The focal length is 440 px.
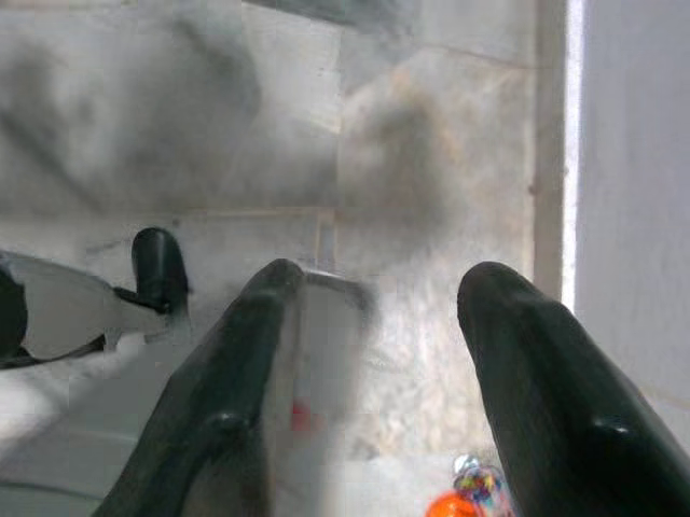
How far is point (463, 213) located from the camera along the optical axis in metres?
0.648

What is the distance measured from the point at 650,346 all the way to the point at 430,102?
420mm

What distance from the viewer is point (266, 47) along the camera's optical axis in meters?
0.643

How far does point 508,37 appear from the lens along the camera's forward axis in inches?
25.60

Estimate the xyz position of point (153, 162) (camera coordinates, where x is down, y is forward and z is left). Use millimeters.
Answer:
(-132, 640, 279)

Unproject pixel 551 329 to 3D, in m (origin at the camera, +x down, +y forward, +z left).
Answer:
(0.012, 0.069, -0.033)

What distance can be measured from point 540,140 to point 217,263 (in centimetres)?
50.1

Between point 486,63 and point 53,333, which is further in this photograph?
point 486,63

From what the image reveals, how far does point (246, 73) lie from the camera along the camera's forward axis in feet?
2.106

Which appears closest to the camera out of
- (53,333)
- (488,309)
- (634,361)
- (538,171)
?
(488,309)

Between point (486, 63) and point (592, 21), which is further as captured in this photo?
point (486, 63)

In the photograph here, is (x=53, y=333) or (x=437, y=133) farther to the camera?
(x=437, y=133)

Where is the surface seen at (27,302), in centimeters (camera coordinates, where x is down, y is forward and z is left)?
(3.6, 32.0, 23.2)

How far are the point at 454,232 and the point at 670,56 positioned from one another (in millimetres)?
316

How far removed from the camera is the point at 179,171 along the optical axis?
0.641 metres

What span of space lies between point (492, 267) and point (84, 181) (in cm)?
69.0

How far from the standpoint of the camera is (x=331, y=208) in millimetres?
645

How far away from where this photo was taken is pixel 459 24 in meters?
0.650

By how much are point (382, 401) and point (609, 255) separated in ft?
1.184

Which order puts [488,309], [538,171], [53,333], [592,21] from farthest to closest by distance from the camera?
[538,171] > [592,21] > [53,333] > [488,309]

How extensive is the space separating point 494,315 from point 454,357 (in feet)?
1.970

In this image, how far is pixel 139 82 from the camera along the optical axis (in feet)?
2.100

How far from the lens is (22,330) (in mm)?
316
